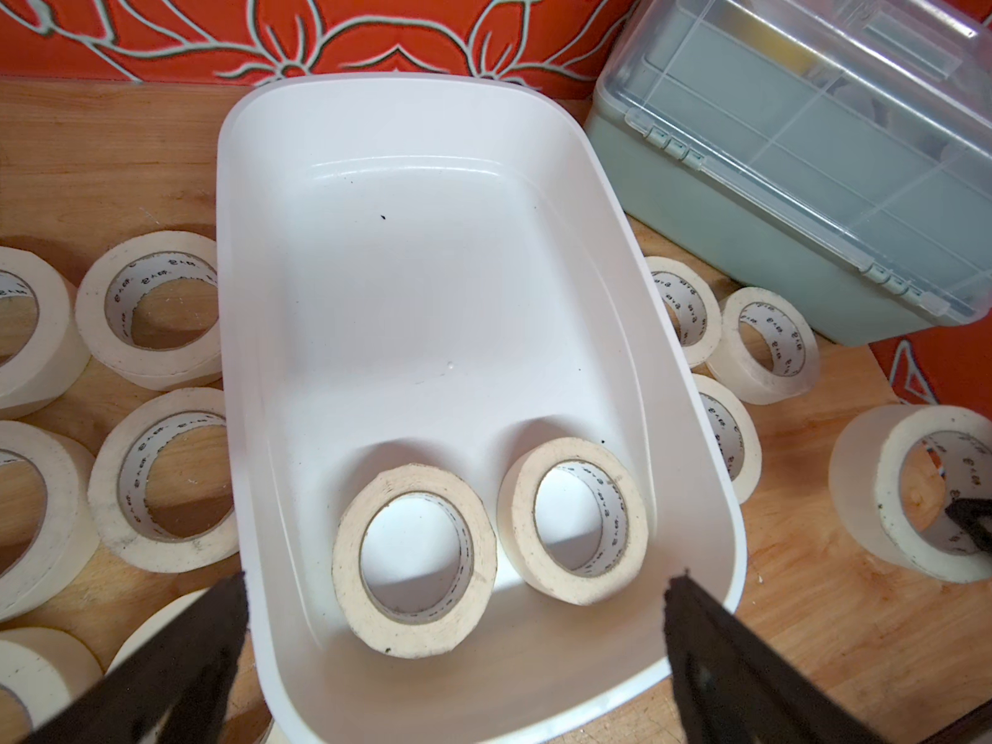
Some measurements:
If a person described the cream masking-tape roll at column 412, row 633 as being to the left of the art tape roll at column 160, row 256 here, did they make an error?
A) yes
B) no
A) yes
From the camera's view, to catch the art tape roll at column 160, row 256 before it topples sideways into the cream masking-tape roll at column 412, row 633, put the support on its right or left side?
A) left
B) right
B) right
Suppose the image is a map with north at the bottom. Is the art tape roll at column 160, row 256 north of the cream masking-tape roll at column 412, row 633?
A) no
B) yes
A) no
